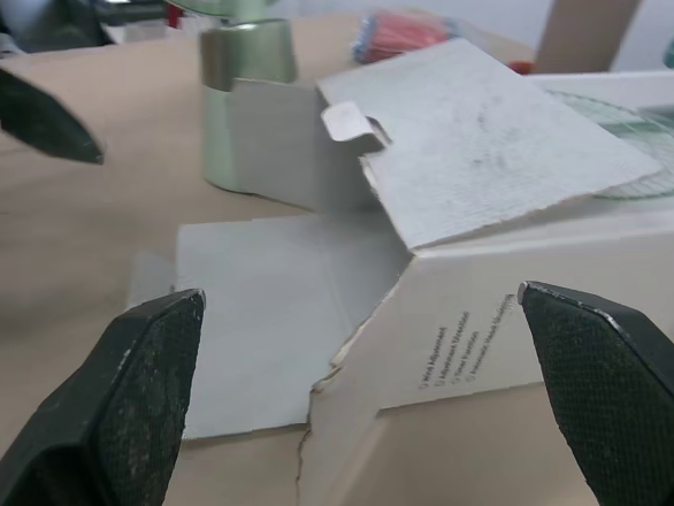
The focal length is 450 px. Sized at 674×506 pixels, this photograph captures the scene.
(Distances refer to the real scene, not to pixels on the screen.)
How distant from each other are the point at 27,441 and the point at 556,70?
1.569ft

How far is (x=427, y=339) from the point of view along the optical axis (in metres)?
0.153

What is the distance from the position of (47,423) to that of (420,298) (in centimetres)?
10.2

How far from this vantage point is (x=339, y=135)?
0.557ft

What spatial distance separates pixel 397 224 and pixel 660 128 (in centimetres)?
16.0

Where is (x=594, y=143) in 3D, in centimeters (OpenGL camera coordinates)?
(8.2, 3.5, -14.7)

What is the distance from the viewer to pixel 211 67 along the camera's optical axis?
26.9cm

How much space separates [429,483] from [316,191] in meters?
0.181

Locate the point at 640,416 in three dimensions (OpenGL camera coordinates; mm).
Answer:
(43, -23, -65)

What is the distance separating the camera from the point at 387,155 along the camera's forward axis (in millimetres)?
166

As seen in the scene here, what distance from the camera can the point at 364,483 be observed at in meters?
0.164

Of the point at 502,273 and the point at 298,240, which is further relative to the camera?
the point at 298,240

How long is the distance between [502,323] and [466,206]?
46mm

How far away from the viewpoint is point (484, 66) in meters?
0.200

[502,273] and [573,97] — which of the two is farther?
[573,97]

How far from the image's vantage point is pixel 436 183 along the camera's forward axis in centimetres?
14.9

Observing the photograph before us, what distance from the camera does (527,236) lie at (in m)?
0.137

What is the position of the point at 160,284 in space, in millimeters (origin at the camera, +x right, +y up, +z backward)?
(-93, -17, -236)

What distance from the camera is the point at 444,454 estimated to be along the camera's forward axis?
0.173 metres

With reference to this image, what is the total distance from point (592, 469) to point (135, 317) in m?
0.081

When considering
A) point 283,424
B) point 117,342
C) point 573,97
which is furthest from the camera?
point 573,97

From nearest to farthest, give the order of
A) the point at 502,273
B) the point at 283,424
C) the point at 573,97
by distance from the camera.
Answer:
the point at 502,273 → the point at 283,424 → the point at 573,97
